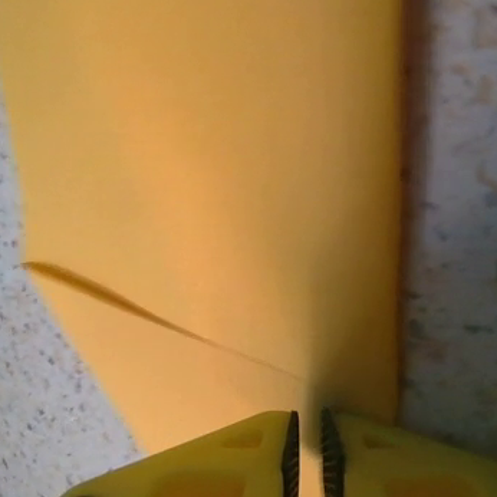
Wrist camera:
right of the claw: the paper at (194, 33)? Answer yes or no.
No

Which direction, up or down in its own view, must the hand go to point right at the paper?
Up

Along the approach vector, what's the offset from the TCP to the paper? Answer in inches.
0.7 in

